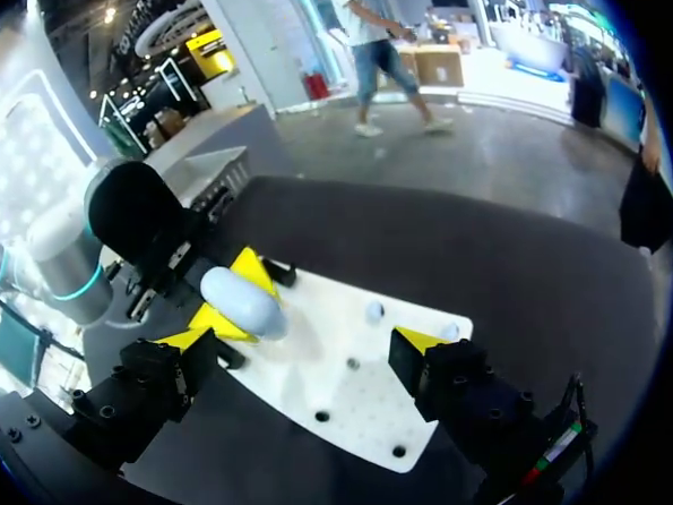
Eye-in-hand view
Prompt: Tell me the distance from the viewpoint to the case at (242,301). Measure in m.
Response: 0.115 m

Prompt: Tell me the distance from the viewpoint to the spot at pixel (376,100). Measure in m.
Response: 2.441 m

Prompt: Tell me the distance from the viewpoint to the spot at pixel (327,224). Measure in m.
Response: 0.349 m

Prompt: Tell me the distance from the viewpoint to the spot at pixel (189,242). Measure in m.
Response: 0.161 m

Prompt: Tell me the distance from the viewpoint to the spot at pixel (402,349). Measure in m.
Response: 0.096 m

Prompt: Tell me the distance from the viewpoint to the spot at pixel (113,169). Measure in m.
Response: 0.100 m

